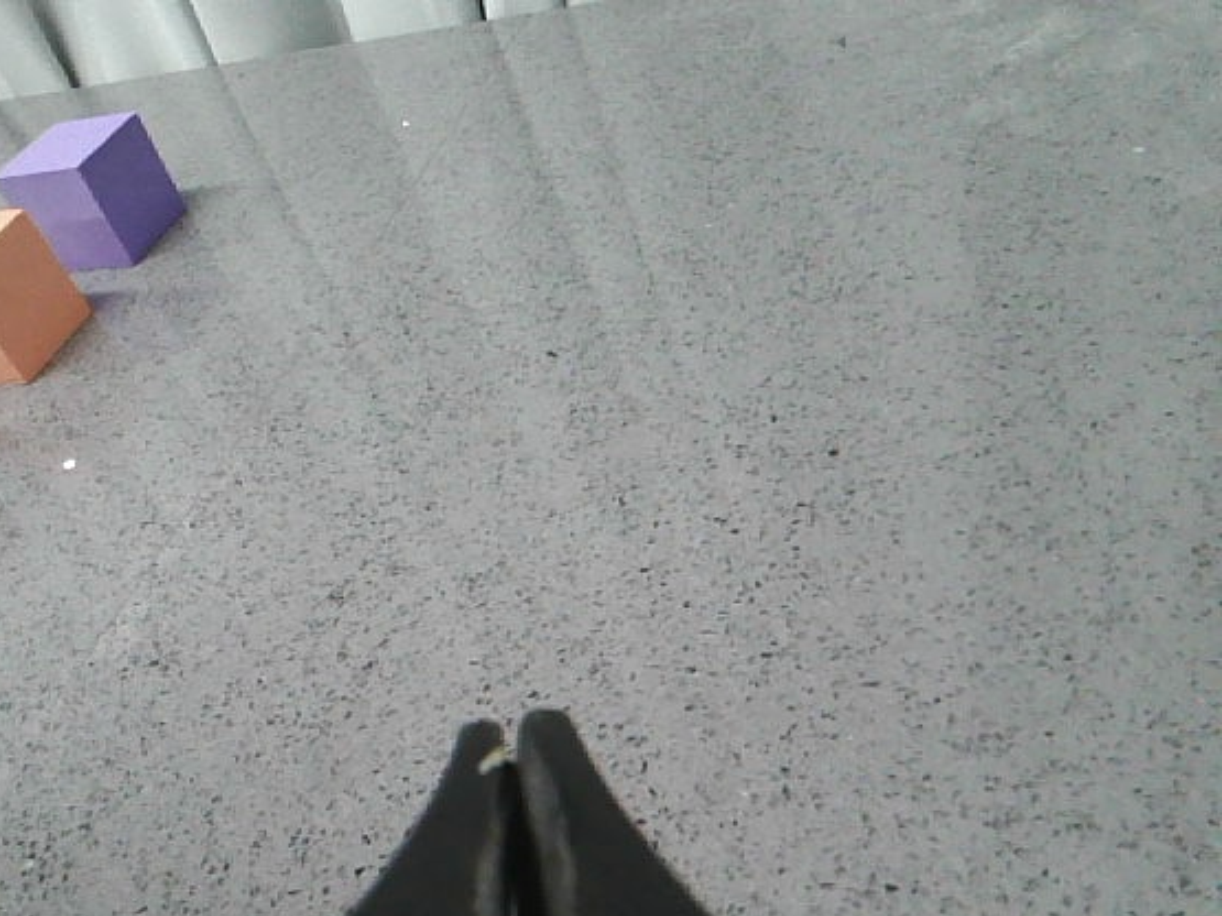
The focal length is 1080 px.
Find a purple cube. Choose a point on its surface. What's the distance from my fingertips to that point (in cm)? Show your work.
Where the fingertips would meet: pixel (538, 800), depth ≈ 11.7 cm
Purple cube: pixel (93, 186), depth ≈ 56.6 cm
Forward = object depth - fingertip depth = 56.6 - 11.7 = 44.9 cm
Right of the fingertips ≈ -21.9 cm
Down from the fingertips ≈ -19.6 cm
Total distance = √(forward² + right² + down²) = √(44.9² + (-21.9)² + (-19.6)²) = 53.7 cm
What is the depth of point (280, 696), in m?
0.338
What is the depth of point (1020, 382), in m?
0.347
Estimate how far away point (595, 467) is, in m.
0.373
